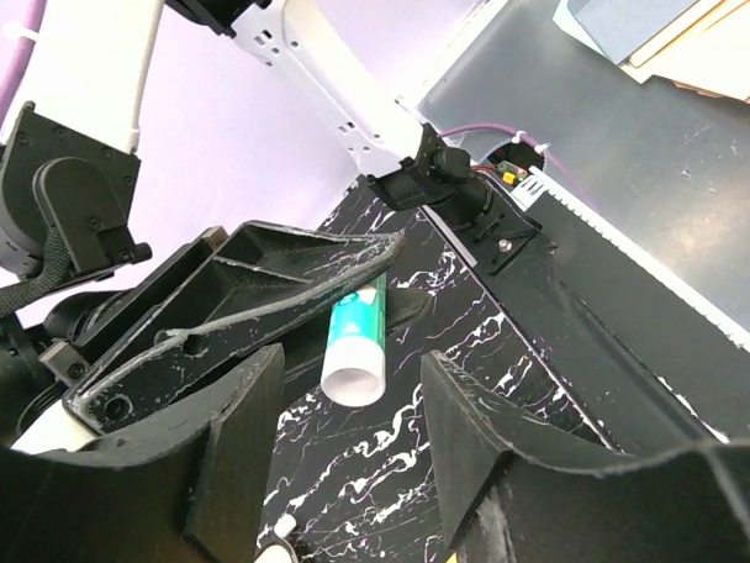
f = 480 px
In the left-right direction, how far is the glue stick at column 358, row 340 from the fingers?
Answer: right: 0.2 centimeters
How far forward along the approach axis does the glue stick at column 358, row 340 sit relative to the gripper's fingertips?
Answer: 0.6 centimeters
